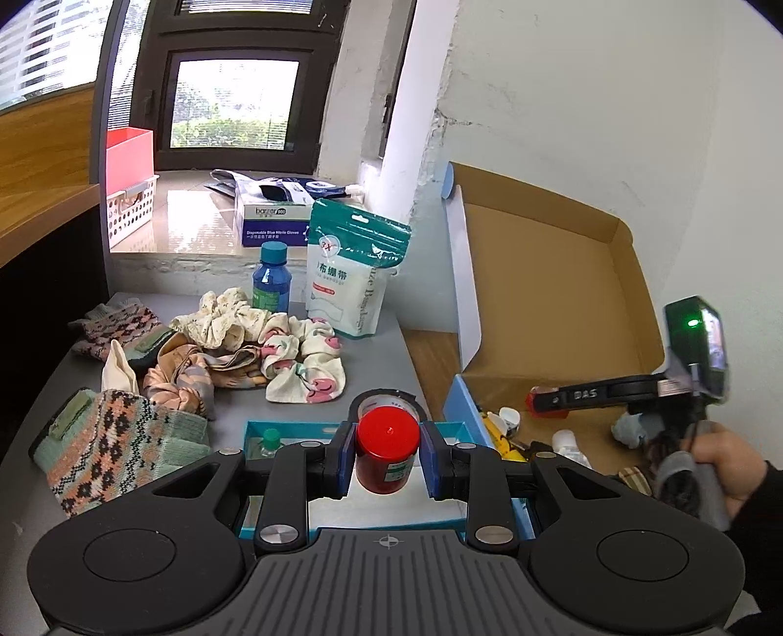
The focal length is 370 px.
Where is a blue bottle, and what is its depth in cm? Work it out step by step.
Pixel: (273, 277)
Opposite edges: (253, 274), (291, 278)
Apparent span = √((291 − 253)² + (278 − 274)²) = 38 px
Physical span ≈ 4.2 cm
Distance from the camera = focal length × physical span / apparent span = 370 × 4.2 / 38 = 40.9 cm
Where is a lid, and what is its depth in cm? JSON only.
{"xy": [387, 433], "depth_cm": 13.3}
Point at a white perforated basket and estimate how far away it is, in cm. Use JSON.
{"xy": [128, 208], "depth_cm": 43.8}
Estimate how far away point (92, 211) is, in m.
0.317
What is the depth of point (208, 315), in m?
0.350
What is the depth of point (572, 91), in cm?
38.4
